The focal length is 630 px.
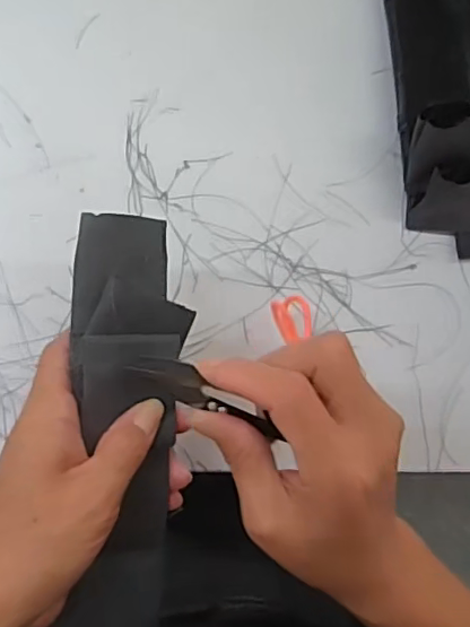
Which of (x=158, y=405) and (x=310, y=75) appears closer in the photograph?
(x=158, y=405)

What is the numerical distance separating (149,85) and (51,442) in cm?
22.2

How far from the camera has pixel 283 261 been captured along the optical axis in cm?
38.8

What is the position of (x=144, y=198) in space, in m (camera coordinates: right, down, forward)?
(-0.054, -0.068, 0.370)

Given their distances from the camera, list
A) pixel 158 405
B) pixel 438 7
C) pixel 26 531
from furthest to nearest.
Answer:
1. pixel 438 7
2. pixel 158 405
3. pixel 26 531

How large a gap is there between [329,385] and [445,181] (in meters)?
0.178

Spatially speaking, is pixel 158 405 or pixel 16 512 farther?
pixel 158 405

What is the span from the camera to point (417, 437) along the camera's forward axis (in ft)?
1.346

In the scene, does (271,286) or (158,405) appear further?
(271,286)

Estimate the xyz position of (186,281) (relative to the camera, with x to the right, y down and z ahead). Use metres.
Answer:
(-0.029, -0.019, 0.376)

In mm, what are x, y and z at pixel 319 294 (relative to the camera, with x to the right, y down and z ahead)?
(52, -12, 394)

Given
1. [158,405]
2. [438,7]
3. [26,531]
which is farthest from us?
[438,7]

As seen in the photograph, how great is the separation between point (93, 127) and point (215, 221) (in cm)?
8.9

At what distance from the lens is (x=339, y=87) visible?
0.390 metres

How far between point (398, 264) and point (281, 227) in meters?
0.080

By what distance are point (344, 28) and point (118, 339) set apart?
0.250 metres

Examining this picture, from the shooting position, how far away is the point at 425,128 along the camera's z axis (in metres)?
0.351

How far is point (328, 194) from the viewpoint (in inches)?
15.34

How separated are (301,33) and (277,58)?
21mm

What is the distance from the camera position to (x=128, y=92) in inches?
14.35

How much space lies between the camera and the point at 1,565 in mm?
223

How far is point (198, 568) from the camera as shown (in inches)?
14.17

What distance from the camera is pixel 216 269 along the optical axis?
1.242 feet
